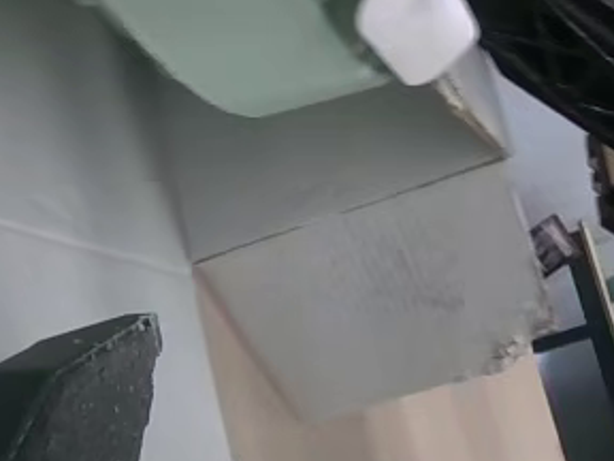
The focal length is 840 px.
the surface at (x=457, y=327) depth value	23.8 cm
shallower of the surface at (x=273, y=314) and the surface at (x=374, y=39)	The surface at (x=374, y=39)
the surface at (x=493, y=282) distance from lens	22.8 cm
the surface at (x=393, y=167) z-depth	21.8 cm
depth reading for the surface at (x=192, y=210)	24.2 cm
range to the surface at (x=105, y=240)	20.8 cm
